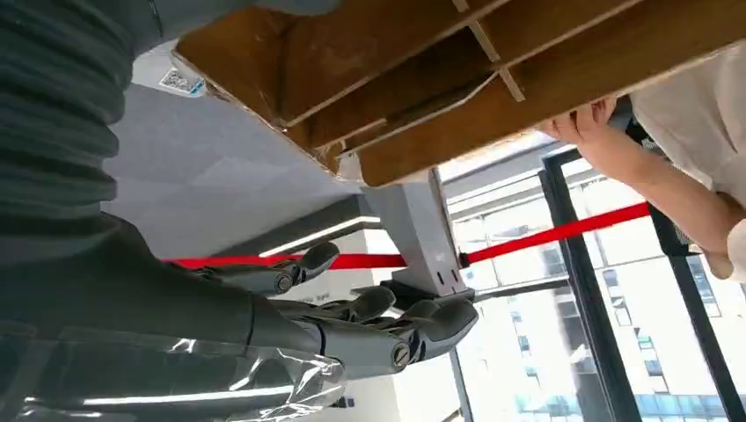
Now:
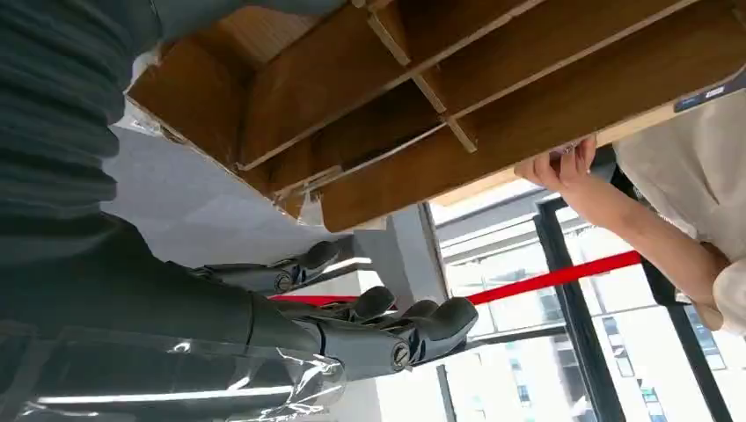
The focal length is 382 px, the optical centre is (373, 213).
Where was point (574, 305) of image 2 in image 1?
[577, 259]
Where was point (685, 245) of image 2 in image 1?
[700, 196]
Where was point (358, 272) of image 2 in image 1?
[365, 231]
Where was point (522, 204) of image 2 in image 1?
[529, 159]
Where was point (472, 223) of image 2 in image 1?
[477, 180]
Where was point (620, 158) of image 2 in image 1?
[637, 109]
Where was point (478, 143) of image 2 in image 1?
[525, 92]
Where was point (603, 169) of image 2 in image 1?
[620, 120]
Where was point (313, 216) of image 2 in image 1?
[352, 171]
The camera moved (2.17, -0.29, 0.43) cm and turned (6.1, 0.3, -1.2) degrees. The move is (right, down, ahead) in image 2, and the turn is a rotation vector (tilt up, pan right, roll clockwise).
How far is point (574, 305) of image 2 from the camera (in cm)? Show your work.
Same point in image 1: (577, 259)
Lens distortion: small
Without the rotation = (577, 259) rotated by (-6.1, -0.3, 1.2) degrees = (577, 305)
Parallax in x = 577 - 574 = 3 px, too small to triangulate
Depth: about 284.1 cm
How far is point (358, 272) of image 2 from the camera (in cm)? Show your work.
Same point in image 1: (365, 231)
Lens distortion: small
Without the rotation = (365, 231) rotated by (-6.1, -0.3, 1.2) degrees = (362, 272)
Parallax in x = 362 - 358 = 4 px, too small to triangulate
Depth: about 323.2 cm
